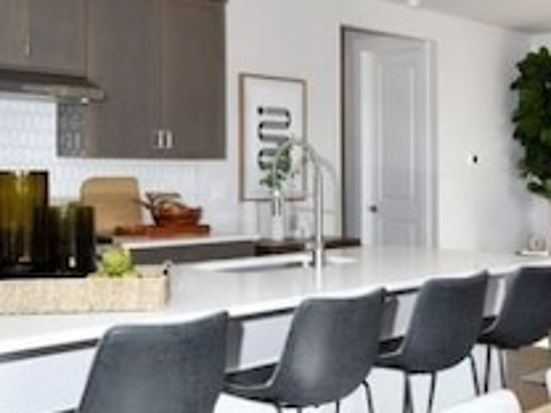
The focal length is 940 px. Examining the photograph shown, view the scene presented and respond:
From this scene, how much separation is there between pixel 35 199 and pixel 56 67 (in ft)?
8.35

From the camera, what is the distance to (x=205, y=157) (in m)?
6.04

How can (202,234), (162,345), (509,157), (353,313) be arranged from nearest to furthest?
(162,345) < (353,313) < (202,234) < (509,157)

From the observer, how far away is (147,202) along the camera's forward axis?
19.3ft

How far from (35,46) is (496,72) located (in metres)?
4.89

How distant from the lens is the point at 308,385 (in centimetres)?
278

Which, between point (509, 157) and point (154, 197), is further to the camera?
point (509, 157)

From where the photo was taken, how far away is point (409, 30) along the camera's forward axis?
7.72 m

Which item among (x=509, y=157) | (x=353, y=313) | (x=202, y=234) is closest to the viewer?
(x=353, y=313)

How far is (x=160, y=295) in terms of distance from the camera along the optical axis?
2741mm

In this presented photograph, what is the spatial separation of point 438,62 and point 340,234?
174 centimetres

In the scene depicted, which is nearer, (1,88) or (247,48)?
(1,88)

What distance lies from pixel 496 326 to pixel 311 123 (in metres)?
3.50

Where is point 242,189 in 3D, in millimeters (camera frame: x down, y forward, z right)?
(-120, 6486, -207)

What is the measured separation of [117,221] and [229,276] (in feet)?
7.64

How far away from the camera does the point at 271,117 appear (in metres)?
6.61

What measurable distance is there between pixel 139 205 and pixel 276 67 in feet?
4.92

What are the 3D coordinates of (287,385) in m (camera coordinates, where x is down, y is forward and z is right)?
(0.52, 2.76, 0.04)

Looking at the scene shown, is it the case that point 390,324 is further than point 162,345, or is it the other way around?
point 390,324

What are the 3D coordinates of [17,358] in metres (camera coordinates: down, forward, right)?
(0.41, 2.70, -0.68)

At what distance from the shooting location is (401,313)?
384cm

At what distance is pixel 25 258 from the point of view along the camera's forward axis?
286 centimetres

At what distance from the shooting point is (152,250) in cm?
540
